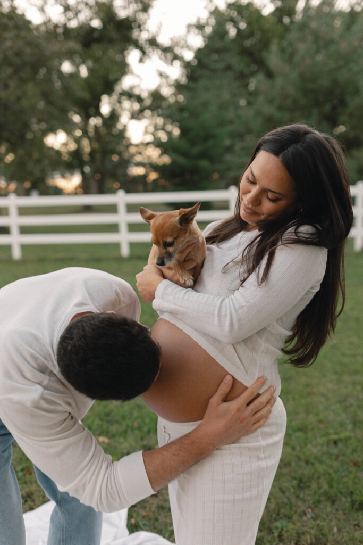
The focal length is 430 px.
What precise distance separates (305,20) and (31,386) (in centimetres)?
2519

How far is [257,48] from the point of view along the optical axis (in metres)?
32.0

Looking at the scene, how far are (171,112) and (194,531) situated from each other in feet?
79.3

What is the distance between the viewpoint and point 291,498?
3047mm

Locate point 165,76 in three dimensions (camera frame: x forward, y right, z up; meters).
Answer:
(27.83, -1.06, 12.58)

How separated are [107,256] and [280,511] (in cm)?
867

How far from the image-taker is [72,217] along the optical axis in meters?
11.4

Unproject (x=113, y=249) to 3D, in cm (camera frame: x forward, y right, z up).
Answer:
(1253, -197, 67)

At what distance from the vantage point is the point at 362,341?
18.7 ft

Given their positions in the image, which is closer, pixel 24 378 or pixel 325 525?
pixel 24 378

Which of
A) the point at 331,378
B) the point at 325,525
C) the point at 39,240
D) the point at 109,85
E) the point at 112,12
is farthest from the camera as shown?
the point at 109,85

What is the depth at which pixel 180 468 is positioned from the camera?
1.73 metres

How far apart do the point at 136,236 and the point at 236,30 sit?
92.0 ft

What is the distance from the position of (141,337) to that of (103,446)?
7.98 ft

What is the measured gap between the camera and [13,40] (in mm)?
14812

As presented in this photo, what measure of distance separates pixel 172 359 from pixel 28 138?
1954 centimetres

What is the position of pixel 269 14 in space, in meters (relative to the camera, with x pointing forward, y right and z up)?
(32.53, 6.63, 19.34)

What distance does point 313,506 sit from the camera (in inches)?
117

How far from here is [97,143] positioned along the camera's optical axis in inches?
1173

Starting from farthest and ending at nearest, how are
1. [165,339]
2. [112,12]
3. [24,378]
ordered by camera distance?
[112,12] → [165,339] → [24,378]

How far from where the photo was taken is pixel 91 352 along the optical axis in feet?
4.78

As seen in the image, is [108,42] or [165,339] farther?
[108,42]

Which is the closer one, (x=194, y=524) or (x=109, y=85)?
(x=194, y=524)
